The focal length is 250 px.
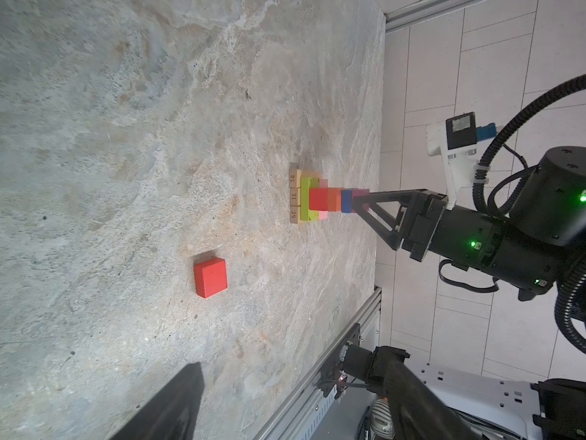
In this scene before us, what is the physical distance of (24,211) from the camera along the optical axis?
153 millimetres

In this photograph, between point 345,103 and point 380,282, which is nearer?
point 345,103

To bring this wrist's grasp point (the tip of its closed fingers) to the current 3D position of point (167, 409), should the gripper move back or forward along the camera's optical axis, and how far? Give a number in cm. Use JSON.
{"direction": "back", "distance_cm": 2.5}

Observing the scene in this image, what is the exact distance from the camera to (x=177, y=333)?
9.40 inches

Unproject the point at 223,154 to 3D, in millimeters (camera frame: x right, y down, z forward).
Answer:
(-76, -65, 271)

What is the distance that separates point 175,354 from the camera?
23.8cm

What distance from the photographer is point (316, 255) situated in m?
0.453

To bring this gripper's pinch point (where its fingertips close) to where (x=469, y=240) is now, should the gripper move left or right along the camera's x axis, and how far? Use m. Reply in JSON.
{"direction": "right", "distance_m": 0.188}

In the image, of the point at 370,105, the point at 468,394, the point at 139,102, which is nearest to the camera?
the point at 139,102

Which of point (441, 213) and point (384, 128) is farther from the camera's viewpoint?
point (384, 128)

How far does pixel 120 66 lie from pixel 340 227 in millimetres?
428

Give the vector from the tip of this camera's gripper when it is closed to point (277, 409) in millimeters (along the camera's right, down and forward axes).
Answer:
(-25, 233, 294)

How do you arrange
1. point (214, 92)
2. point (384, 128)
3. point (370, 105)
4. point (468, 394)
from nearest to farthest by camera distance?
point (214, 92), point (468, 394), point (370, 105), point (384, 128)

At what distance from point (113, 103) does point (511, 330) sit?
922 millimetres

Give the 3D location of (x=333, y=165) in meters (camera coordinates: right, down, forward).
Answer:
(0.079, -0.096, 0.484)

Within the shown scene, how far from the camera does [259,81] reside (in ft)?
1.010

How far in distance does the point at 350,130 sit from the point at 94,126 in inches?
17.99

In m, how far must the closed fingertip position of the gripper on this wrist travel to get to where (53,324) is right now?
0.180

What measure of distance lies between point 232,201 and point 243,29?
179mm

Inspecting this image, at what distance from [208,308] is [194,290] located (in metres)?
0.029

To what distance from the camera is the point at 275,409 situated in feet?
1.255

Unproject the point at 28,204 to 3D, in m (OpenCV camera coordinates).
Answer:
(-0.164, -0.009, 0.154)

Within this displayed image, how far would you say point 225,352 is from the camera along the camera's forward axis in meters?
0.290

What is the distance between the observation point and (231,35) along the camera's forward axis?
0.272 meters

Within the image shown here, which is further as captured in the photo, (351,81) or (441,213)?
(351,81)

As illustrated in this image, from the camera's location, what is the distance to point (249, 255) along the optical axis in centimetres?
31.3

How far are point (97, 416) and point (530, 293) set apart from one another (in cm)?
40.6
